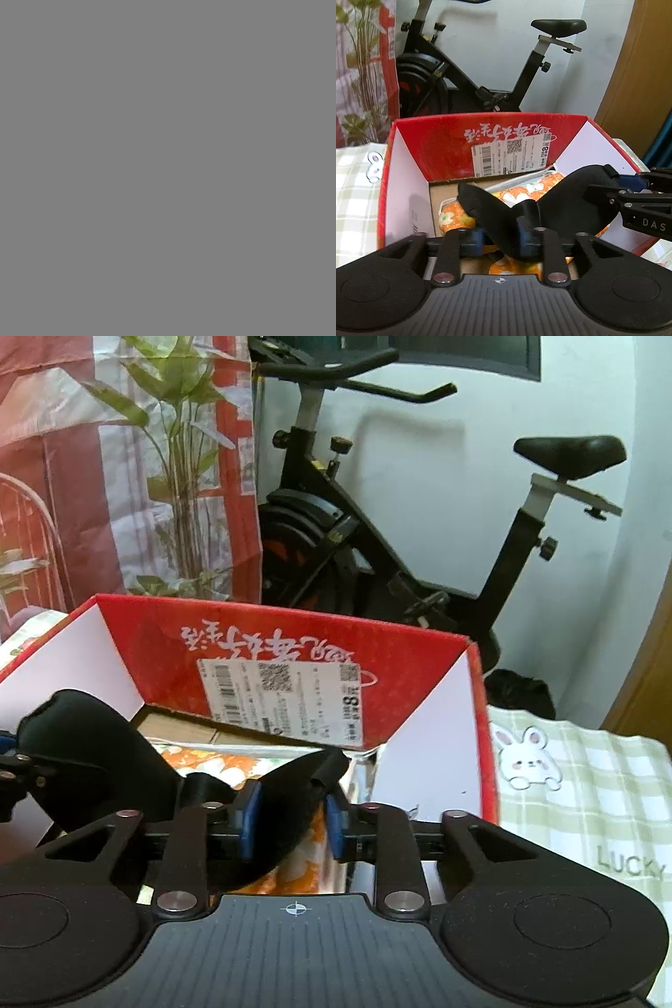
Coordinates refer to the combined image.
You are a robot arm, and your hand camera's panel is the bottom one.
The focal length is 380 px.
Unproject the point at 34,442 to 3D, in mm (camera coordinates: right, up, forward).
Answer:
(-462, 385, 386)

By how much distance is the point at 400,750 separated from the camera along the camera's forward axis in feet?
0.869

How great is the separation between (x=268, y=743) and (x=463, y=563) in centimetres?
97.5

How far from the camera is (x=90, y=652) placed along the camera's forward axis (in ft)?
0.897

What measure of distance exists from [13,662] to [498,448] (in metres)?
1.139

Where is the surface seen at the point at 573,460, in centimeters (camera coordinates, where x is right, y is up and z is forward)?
(45.2, 39.4, 53.1)

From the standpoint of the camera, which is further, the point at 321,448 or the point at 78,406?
the point at 321,448

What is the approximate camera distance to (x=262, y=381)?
85.8cm

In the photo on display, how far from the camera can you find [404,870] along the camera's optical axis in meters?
0.065

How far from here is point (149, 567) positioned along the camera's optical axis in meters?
0.709

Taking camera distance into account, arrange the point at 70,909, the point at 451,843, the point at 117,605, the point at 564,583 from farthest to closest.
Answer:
the point at 564,583 → the point at 117,605 → the point at 451,843 → the point at 70,909

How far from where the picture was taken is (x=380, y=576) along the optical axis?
0.956 metres

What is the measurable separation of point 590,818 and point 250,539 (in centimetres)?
91.1

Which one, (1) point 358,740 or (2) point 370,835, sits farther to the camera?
(1) point 358,740

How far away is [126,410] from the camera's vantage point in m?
0.506

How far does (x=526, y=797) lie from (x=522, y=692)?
2.922 feet

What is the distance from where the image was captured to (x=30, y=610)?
1.645ft
